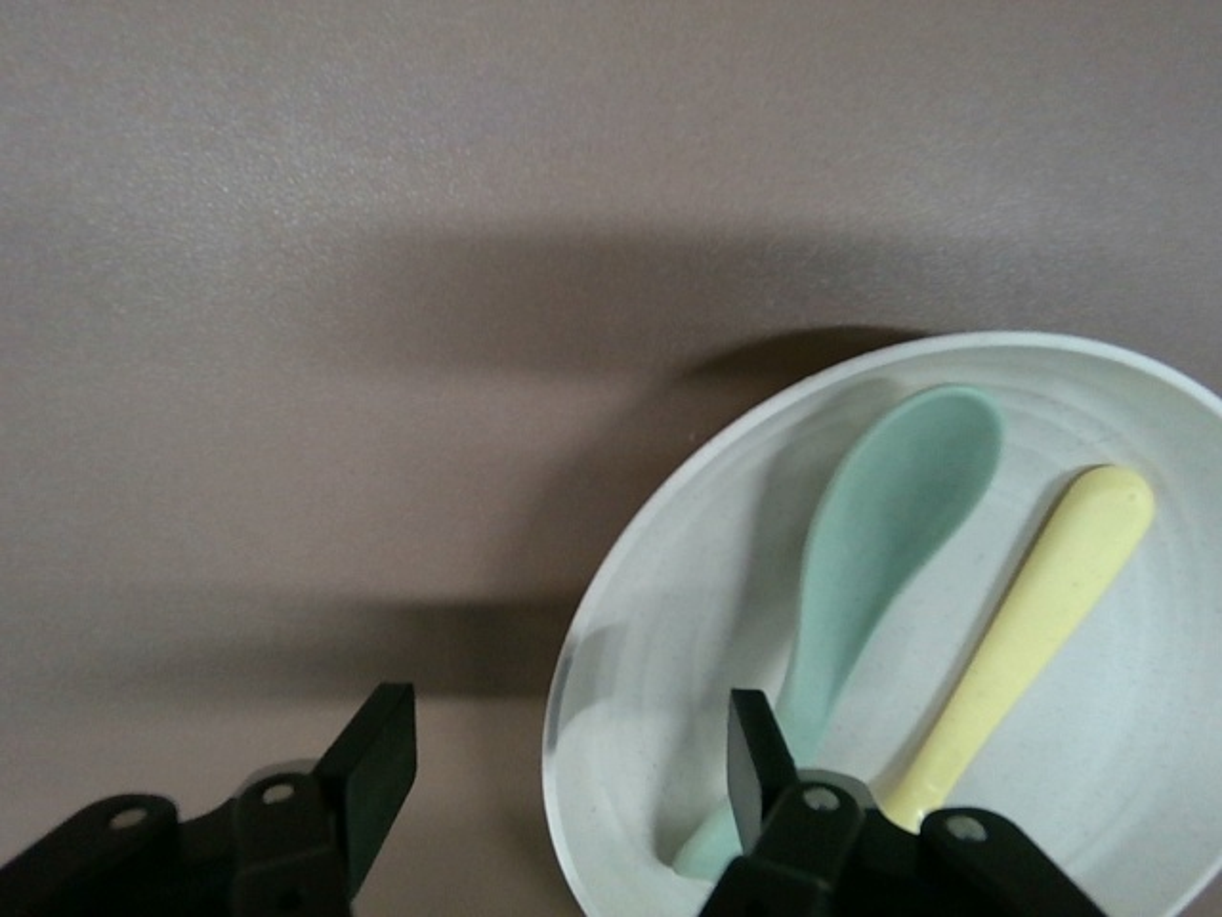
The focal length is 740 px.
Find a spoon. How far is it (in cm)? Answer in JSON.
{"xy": [913, 476], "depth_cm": 17.2}
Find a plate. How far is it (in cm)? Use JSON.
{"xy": [1104, 759], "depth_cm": 22.0}
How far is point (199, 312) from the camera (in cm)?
15.6
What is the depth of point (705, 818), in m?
0.208
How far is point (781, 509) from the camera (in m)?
0.187
